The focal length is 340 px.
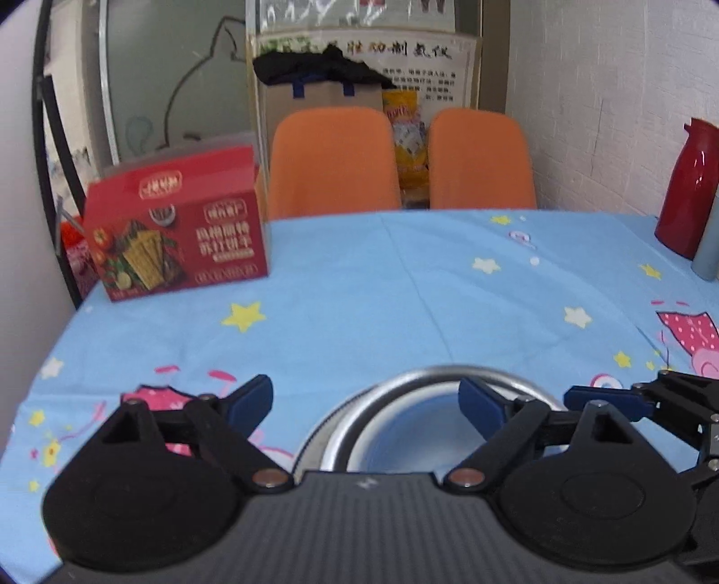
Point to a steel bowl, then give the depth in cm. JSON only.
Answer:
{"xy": [396, 391], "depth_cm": 17.0}

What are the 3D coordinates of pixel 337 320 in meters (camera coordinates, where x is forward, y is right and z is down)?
(0.324, -0.033, 0.021)

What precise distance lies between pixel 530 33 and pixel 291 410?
148.2cm

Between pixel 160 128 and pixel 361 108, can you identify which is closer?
pixel 361 108

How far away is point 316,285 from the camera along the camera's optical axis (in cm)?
37.2

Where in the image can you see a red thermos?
[688,189]

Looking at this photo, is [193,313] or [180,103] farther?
[180,103]

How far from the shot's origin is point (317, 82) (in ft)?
3.188

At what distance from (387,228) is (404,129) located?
0.893 metres

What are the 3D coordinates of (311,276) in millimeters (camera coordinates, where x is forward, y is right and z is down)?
(386, -69, -25)

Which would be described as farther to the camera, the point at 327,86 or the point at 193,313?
the point at 327,86

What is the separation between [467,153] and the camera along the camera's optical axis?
92.3 centimetres

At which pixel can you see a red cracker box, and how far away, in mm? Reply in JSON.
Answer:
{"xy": [175, 234], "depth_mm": 324}

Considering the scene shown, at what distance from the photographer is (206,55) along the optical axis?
0.984 m

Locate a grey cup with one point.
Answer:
(710, 243)

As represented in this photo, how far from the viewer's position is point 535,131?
107.6 centimetres

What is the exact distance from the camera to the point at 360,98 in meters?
1.037

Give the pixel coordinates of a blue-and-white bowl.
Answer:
(405, 431)

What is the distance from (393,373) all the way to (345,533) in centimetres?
22.7

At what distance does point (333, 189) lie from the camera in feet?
2.928

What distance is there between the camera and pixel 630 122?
0.613 meters

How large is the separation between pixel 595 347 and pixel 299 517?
338 mm
